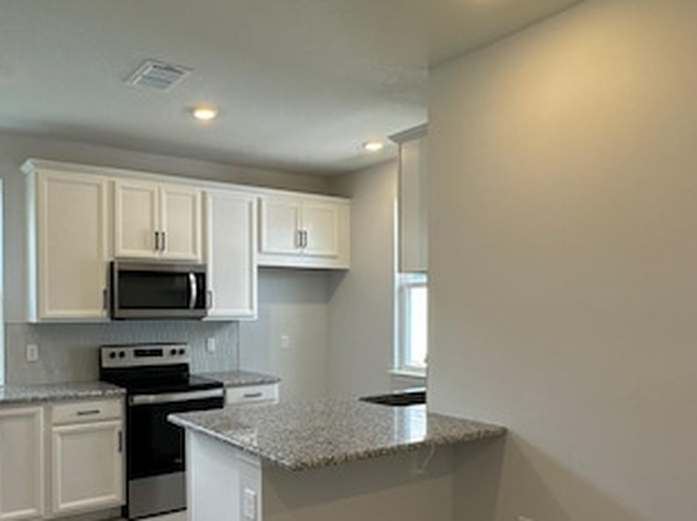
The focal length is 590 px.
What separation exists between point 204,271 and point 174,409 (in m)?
1.05

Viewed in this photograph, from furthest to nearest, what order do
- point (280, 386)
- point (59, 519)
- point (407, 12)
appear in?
point (280, 386), point (59, 519), point (407, 12)

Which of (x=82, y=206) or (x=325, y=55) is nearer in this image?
(x=325, y=55)

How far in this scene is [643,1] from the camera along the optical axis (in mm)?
2478

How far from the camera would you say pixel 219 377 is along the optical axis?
4.51 m

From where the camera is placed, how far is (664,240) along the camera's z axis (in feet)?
7.78

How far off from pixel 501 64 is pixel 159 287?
2600 mm

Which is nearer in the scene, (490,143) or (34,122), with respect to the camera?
(490,143)

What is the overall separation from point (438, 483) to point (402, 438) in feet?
2.10

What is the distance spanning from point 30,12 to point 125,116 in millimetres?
1321

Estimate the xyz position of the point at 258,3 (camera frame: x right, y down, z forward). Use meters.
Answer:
(-0.39, -1.02, 2.44)

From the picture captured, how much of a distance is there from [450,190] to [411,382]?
217 centimetres

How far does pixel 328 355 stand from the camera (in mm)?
5503

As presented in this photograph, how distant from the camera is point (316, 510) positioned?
2373 millimetres

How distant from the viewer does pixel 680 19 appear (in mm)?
2386

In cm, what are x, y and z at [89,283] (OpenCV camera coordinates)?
(-181, 16, 380)

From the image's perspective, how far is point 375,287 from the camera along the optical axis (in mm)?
5098

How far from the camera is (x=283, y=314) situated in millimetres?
5272

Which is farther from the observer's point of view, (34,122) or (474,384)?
(34,122)

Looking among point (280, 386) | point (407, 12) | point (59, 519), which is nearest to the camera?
point (407, 12)

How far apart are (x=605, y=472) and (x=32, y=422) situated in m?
3.06

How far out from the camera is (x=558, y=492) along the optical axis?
8.43 ft

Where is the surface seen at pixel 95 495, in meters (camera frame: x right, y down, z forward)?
(-1.66, 1.54, 3.48)
